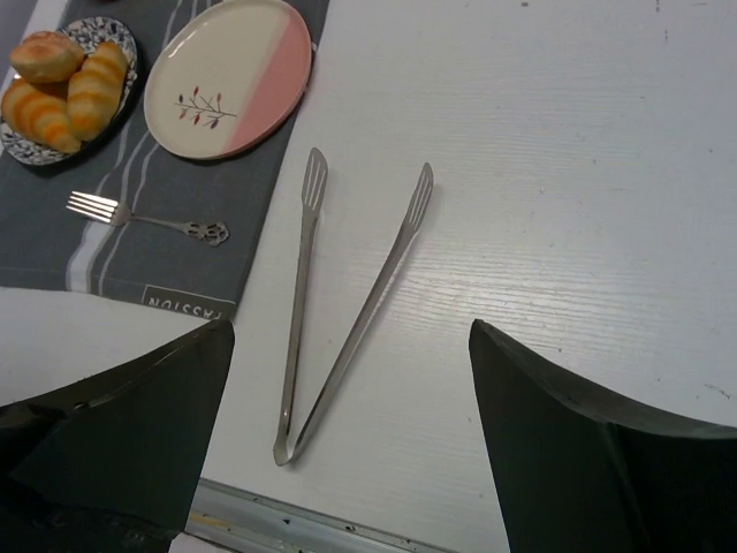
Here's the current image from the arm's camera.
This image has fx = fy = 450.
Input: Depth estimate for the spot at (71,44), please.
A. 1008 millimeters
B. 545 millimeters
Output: B
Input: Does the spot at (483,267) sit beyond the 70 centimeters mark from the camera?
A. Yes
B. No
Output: B
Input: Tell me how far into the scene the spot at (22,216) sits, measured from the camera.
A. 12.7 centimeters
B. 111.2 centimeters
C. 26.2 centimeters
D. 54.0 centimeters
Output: D
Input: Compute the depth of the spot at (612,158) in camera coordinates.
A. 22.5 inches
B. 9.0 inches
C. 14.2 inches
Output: C
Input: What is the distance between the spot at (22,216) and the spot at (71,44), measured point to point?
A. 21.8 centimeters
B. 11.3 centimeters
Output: A
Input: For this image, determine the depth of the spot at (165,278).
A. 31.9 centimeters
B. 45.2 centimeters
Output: B
